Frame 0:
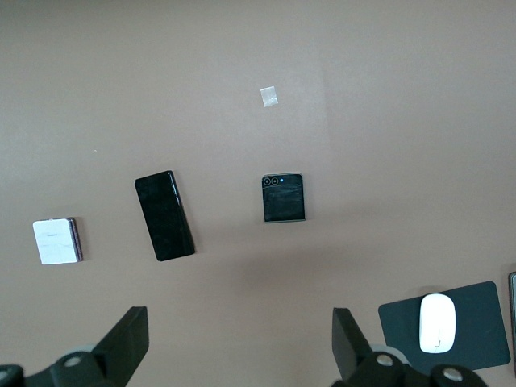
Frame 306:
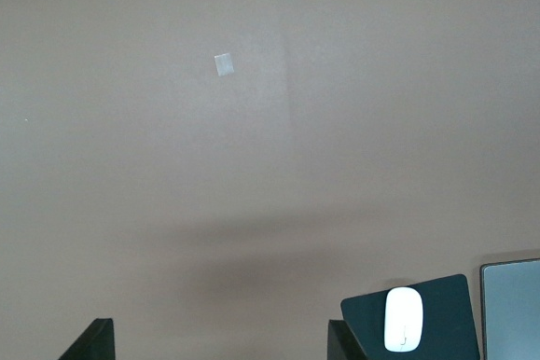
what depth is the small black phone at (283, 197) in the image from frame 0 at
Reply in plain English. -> That's 0.546 m.
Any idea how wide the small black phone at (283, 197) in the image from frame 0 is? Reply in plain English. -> roughly 0.070 m
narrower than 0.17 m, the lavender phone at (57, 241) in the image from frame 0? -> Yes.
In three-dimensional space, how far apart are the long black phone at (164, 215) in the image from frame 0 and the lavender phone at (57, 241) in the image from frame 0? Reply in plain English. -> Roughly 0.215 m in a straight line.
